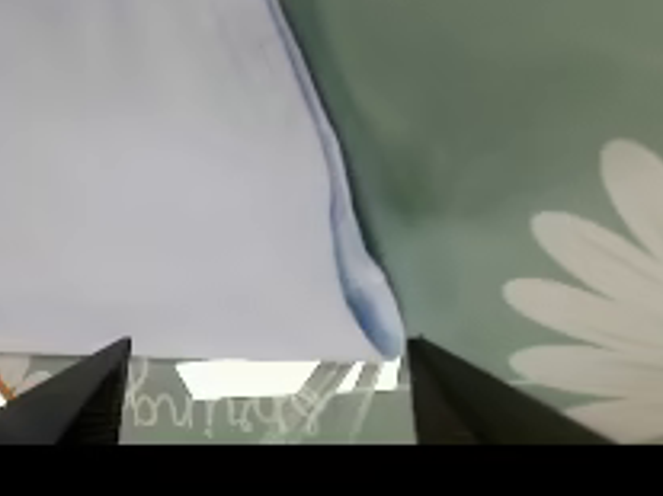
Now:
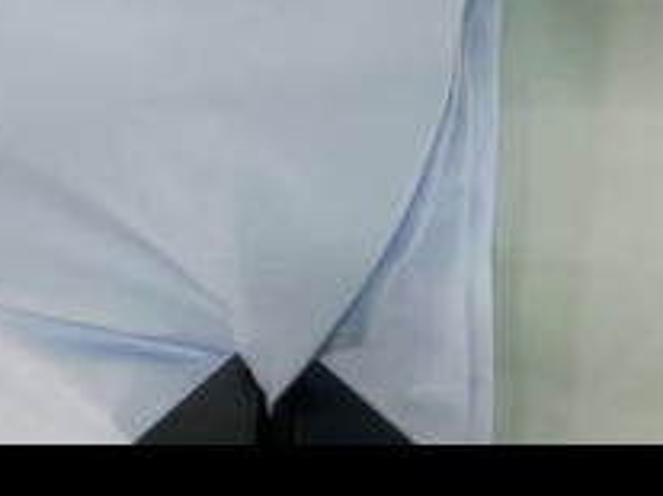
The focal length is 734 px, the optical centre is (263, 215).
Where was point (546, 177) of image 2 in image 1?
out of view
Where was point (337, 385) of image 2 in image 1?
on the gripper
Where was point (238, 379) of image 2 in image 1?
on the gripper
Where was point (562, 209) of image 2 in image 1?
out of view
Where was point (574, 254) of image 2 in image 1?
out of view
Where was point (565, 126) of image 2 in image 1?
out of view
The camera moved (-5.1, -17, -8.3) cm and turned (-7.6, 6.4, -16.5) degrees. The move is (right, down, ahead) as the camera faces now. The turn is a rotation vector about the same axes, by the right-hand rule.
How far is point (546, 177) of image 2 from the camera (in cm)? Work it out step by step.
Same point in image 1: out of view, so can't triangulate
Depth ≈ 19.4 cm
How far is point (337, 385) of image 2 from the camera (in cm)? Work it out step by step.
Same point in image 1: it moves with the camera, so can't triangulate
Depth ≈ 16.0 cm
